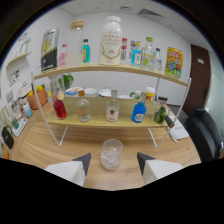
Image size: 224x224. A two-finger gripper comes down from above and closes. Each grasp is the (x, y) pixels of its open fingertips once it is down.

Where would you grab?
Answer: [[98, 150], [126, 154]]

